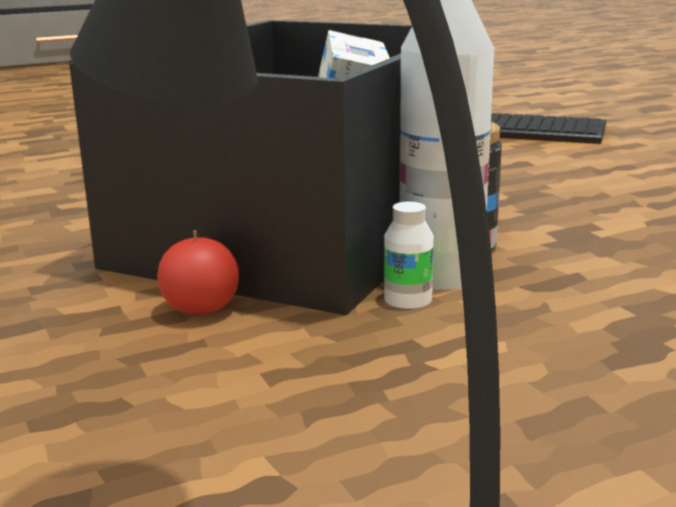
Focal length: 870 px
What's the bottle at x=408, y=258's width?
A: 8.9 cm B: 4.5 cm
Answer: B
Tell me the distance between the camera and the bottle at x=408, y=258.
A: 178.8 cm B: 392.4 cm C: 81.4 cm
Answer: C
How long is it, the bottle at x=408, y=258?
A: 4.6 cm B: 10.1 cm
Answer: B
